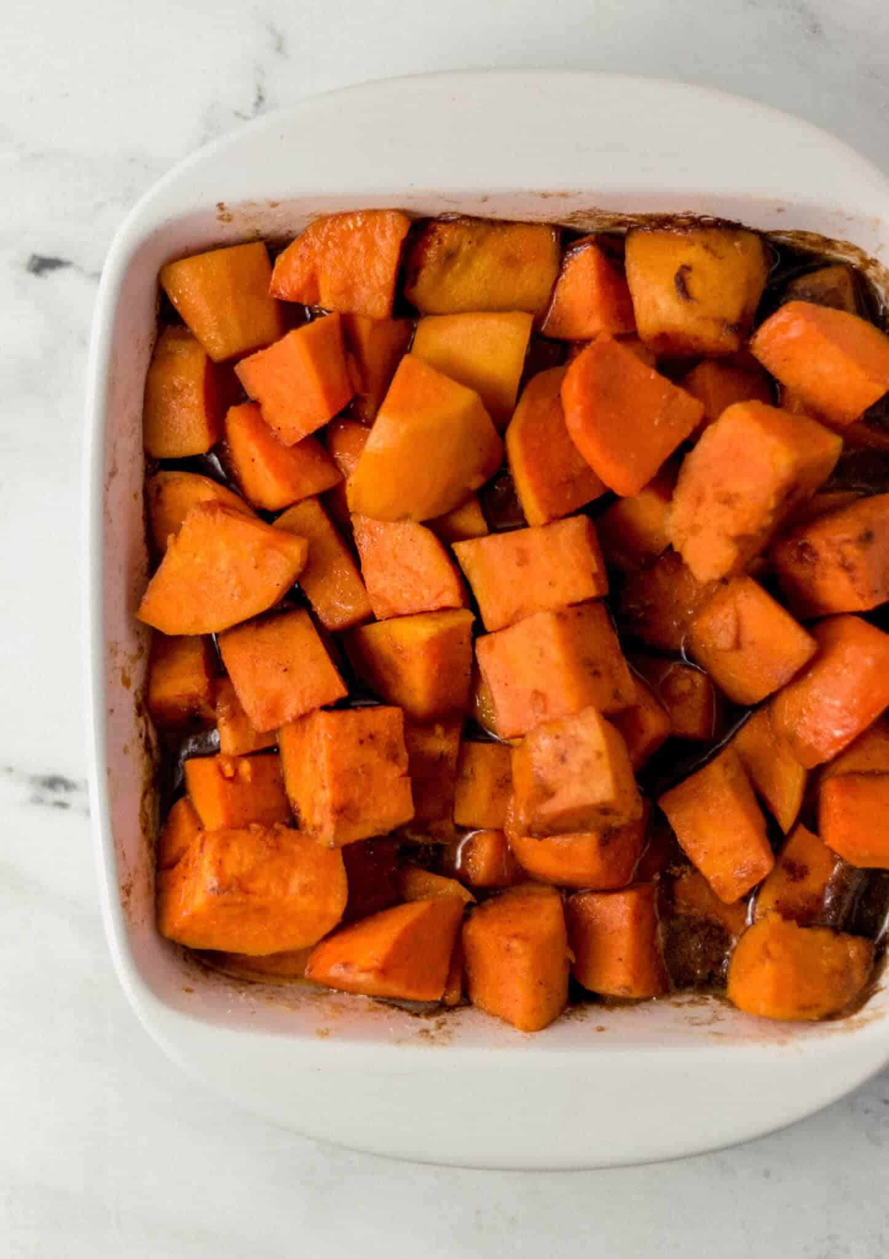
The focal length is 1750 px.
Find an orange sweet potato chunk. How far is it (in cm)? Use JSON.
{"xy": [253, 892], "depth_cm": 42.6}
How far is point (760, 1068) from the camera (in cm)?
41.5
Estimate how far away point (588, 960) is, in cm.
44.3
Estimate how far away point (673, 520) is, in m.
0.428
